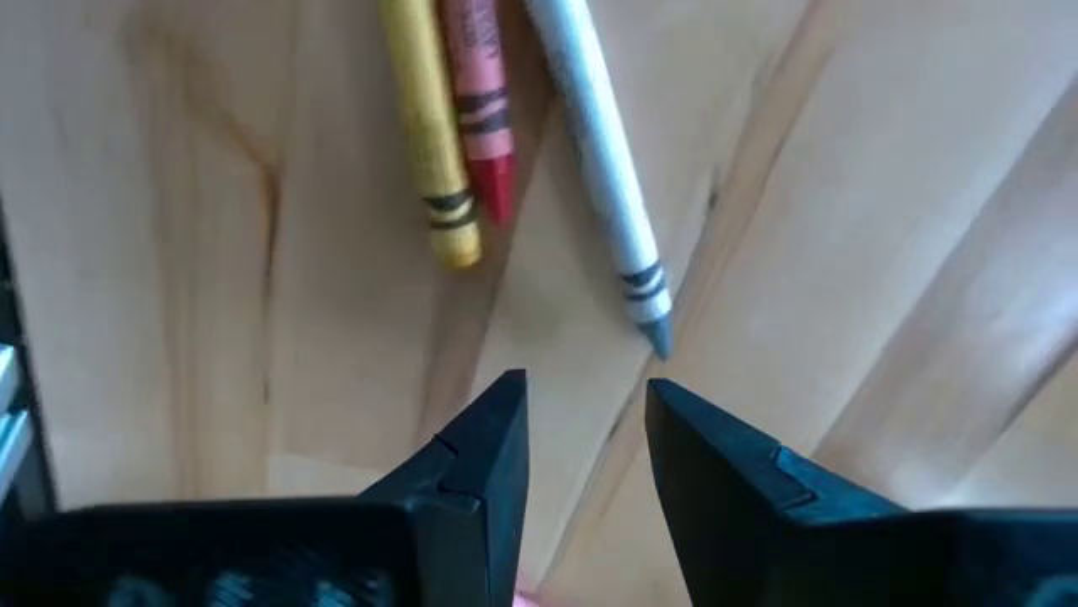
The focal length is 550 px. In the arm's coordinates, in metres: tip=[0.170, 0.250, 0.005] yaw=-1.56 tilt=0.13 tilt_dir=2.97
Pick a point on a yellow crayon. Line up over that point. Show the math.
Yellow crayon: pixel (462, 252)
Spot straight below the gripper: (598, 354)
Offset right in the image ~ -0.027 m
Offset up in the image ~ 0.027 m
Image right, in the arm's axes = (cos(yaw), sin(yaw)) = (cos(-1.56), sin(-1.56)) = (0.011, -1.000)
Image up, in the arm's axes = (-sin(yaw), cos(yaw)) = (1.000, 0.011)
Move = offset right * image right + offset up * image up = -0.027 * (0.011, -1.000) + 0.027 * (1.000, 0.011) = (0.027, 0.027) m
Goal = tip + move = (0.170, 0.250) + (0.027, 0.027) = (0.197, 0.277) m
Length of the move = sqrt(0.027**2 + 0.027**2) = 0.038 m
Lined up to begin with (within 0.02 m)? 0.038 >= 0.02, so no
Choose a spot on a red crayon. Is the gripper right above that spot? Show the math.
Red crayon: pixel (474, 39)
Spot straight below the gripper: (598, 354)
Offset right in the image ~ -0.022 m
Offset up in the image ~ 0.064 m
Image right, in the arm's axes = (cos(yaw), sin(yaw)) = (cos(-1.56), sin(-1.56)) = (0.011, -1.000)
Image up, in the arm's axes = (-sin(yaw), cos(yaw)) = (1.000, 0.011)
Move = offset right * image right + offset up * image up = -0.022 * (0.011, -1.000) + 0.064 * (1.000, 0.011) = (0.064, 0.023) m
Goal = tip + move = (0.170, 0.250) + (0.064, 0.023) = (0.234, 0.273) m
Length of the move = sqrt(0.064**2 + 0.023**2) = 0.068 m
Lined up (within 0.02 m)? 0.068 >= 0.02, so no
